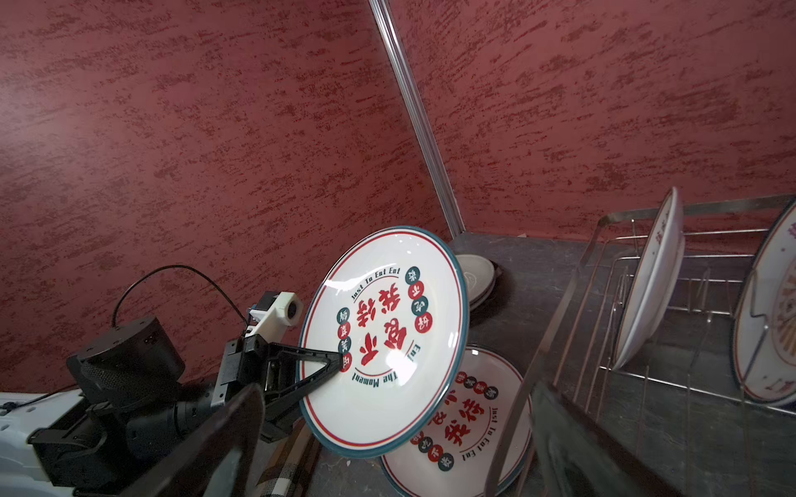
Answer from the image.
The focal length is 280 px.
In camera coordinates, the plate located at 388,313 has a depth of 27.9 cm.
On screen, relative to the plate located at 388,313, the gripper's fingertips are lower.
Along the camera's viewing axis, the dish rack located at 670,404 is 27.3 cm out.
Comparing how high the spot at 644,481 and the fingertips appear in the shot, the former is lower.
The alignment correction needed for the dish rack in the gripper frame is 27.4 cm right and 16.9 cm down.
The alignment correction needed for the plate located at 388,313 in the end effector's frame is 0.2 cm left and 9.8 cm down.
